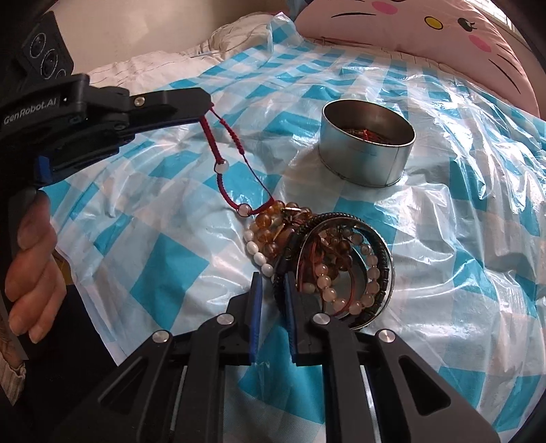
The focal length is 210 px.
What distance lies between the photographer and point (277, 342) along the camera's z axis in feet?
0.334

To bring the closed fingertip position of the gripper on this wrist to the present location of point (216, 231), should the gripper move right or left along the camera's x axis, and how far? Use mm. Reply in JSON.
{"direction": "left", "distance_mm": 42}

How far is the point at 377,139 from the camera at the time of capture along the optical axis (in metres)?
0.198

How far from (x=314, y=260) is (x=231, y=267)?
0.168 feet

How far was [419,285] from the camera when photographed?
115 mm

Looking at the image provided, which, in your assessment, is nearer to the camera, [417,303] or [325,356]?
[325,356]

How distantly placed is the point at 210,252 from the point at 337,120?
0.637ft

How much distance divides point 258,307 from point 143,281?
0.326 feet

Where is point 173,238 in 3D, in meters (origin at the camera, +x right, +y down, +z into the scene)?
(-0.072, 0.007, 0.138)

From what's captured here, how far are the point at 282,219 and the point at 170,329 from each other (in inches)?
4.17

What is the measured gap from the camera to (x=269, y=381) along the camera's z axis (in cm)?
8.6

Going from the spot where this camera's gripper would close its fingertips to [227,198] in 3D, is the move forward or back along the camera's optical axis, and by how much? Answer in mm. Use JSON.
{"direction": "forward", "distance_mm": 30}

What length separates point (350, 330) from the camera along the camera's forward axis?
6.9 cm

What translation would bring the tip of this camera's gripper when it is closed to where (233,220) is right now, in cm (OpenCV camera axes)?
(-3.2, -4.3, 2.7)

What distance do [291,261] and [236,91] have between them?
353 mm

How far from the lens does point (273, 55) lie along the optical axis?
47.7 centimetres

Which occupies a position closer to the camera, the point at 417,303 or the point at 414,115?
the point at 417,303

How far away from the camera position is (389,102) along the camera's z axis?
0.264 meters

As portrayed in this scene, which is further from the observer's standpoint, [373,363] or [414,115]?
[414,115]

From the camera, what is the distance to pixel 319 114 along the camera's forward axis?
0.811ft

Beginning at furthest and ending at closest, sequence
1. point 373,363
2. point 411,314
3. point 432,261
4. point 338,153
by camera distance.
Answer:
1. point 338,153
2. point 432,261
3. point 411,314
4. point 373,363

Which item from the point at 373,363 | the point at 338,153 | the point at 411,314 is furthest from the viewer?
the point at 338,153

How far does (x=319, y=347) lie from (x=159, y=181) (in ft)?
0.723

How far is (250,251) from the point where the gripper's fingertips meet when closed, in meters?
0.030

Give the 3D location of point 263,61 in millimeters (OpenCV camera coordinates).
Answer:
(-31, -469, 452)

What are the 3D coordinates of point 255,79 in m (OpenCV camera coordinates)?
(-0.040, -0.312, 0.355)

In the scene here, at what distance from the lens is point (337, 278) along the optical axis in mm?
123
